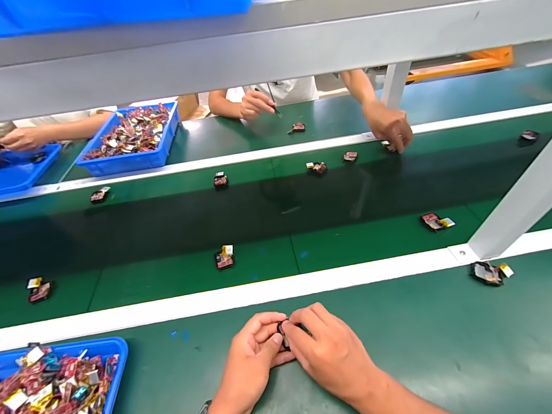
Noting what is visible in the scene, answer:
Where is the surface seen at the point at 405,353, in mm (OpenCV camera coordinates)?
(198, 223, 380)

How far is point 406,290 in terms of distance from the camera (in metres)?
0.435

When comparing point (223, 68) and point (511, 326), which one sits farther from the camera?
point (511, 326)

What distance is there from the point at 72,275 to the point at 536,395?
0.816 m

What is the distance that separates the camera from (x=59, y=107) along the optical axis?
0.210 m

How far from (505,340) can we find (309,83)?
3.110ft

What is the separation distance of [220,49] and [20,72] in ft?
0.507

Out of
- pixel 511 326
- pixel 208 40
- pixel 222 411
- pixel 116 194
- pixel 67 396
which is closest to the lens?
pixel 208 40

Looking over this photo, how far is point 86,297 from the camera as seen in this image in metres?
0.486

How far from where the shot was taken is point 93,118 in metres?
0.894

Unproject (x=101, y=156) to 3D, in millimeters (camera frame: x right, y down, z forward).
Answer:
(-518, -149, 738)

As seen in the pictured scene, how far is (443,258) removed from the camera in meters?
0.473

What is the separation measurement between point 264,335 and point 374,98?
67.5 centimetres

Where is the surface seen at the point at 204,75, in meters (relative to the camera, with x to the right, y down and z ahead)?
(-0.060, -0.110, 0.210)

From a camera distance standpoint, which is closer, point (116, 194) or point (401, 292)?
point (401, 292)

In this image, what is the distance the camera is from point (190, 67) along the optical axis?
0.669ft

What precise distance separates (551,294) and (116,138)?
1061 millimetres

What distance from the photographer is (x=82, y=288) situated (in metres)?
0.504

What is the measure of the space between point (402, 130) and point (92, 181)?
2.893 feet

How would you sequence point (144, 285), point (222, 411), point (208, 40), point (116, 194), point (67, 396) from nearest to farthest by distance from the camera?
point (208, 40) → point (222, 411) → point (67, 396) → point (144, 285) → point (116, 194)

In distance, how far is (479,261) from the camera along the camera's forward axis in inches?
17.79

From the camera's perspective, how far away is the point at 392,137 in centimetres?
66.5
